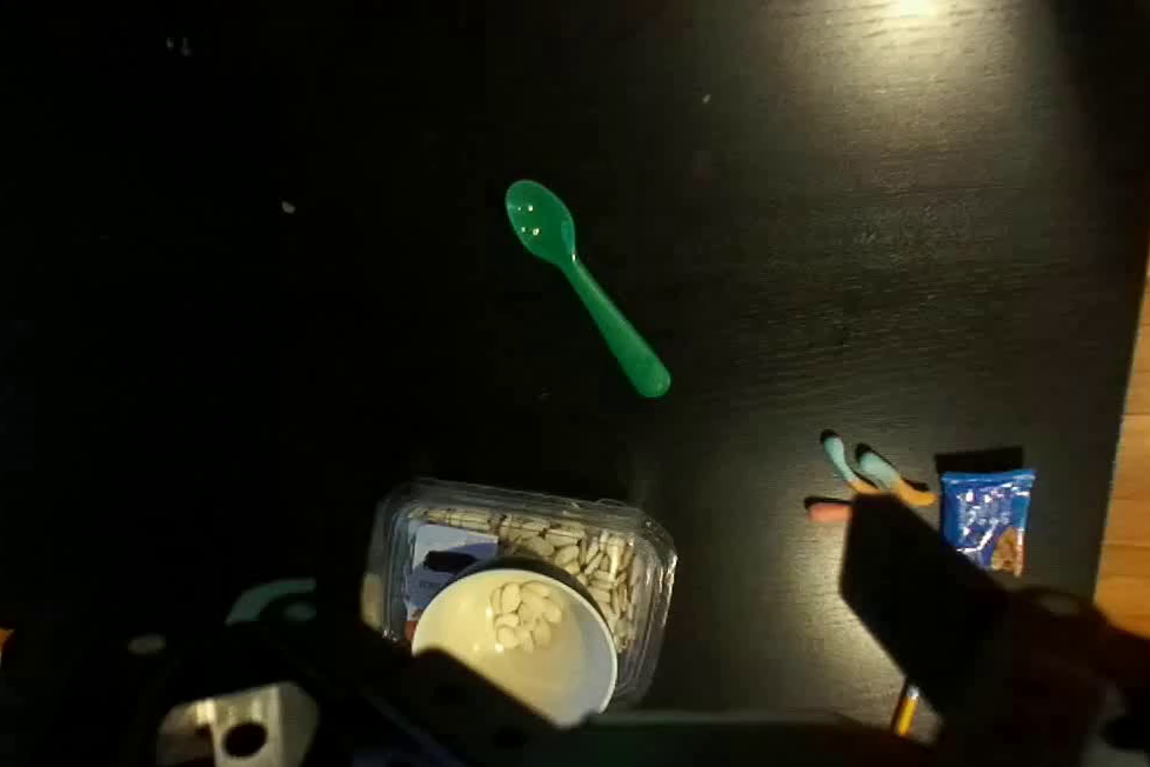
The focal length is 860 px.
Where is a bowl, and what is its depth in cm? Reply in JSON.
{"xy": [508, 619], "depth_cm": 53.0}
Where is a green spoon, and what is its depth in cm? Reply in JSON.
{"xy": [534, 207], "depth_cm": 52.2}
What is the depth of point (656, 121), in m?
0.495
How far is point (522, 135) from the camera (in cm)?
51.0
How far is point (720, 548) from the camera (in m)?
0.573
